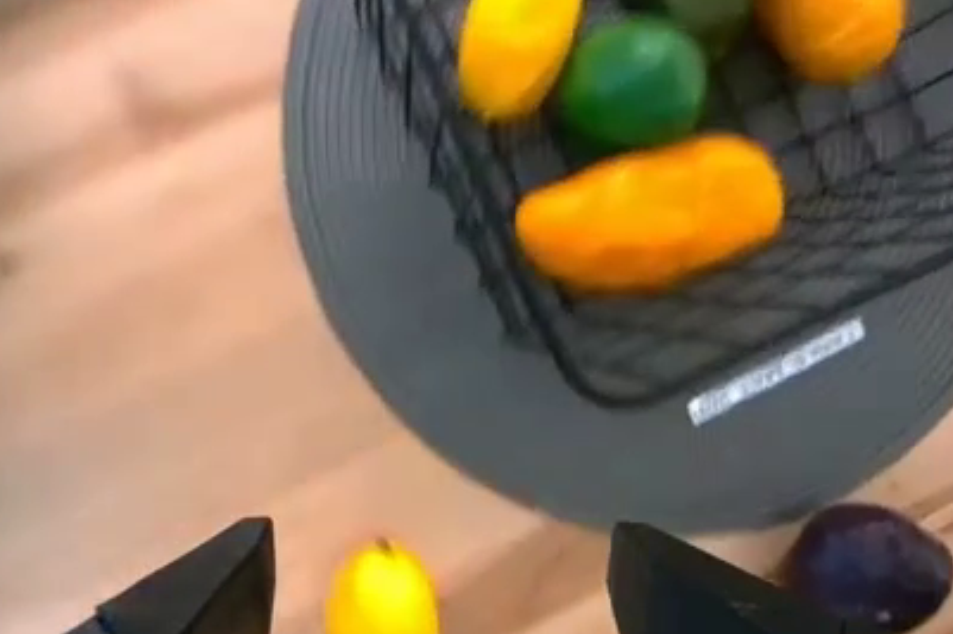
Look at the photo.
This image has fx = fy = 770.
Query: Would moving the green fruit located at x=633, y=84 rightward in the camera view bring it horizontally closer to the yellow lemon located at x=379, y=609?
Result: no
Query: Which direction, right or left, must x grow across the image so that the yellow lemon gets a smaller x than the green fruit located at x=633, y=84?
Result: right
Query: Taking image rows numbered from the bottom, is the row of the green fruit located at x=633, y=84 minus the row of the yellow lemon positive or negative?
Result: positive
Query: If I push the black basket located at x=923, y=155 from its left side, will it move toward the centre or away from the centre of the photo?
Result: away from the centre
